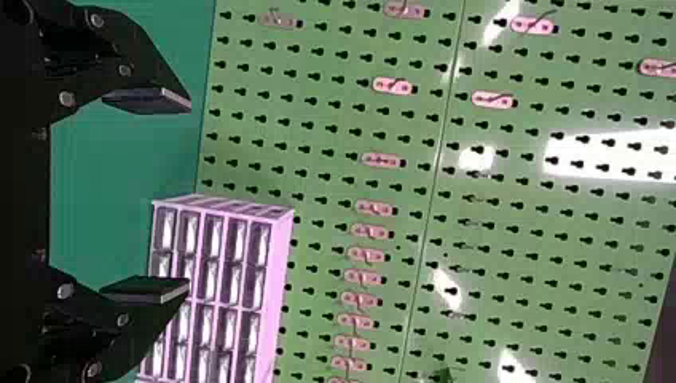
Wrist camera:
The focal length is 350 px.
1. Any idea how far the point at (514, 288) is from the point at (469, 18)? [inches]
22.3 inches.
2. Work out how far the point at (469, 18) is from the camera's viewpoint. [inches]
27.6 inches.
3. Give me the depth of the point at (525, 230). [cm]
70.2 centimetres.
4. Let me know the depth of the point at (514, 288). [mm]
714 millimetres.
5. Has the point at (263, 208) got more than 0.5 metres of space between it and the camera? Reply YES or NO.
YES.
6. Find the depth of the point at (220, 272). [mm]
589 millimetres.
